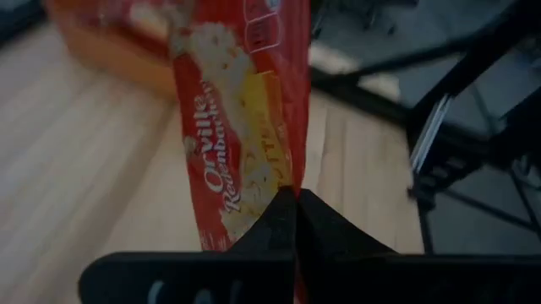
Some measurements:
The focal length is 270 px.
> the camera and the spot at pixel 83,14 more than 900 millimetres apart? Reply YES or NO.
NO
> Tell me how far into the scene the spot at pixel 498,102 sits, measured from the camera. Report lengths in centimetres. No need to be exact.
~297 centimetres
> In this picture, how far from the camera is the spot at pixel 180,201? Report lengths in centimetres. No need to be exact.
~36 centimetres
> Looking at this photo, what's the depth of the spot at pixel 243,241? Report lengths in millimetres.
~64 millimetres
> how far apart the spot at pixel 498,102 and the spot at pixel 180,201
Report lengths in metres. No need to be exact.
~3.74 metres
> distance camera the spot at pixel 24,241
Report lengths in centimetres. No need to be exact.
~28 centimetres
